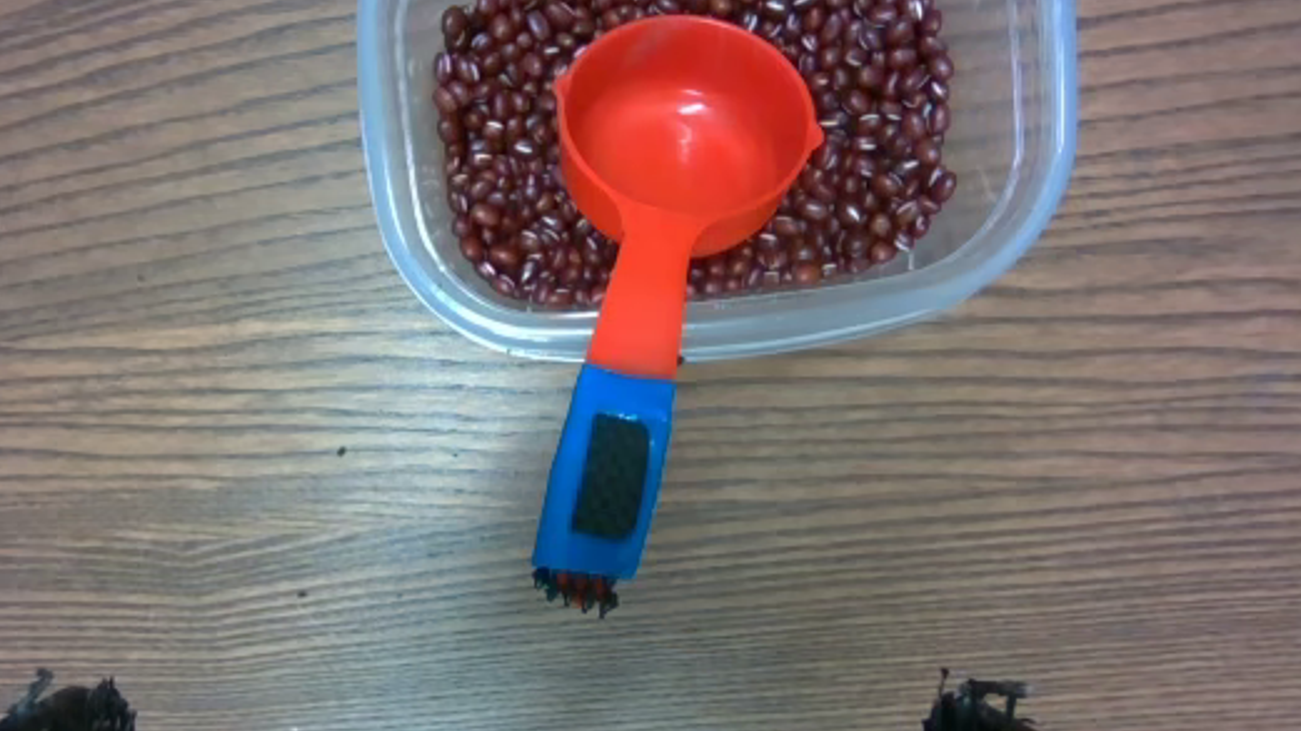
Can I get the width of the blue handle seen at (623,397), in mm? Close to 22 mm.
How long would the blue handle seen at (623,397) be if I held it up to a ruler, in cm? Best guess, 4.3 cm.
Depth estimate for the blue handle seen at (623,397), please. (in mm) About 178 mm.
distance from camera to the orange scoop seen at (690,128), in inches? Roughly 8.9 in.
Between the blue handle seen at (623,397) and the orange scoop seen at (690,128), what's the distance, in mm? roughly 95 mm
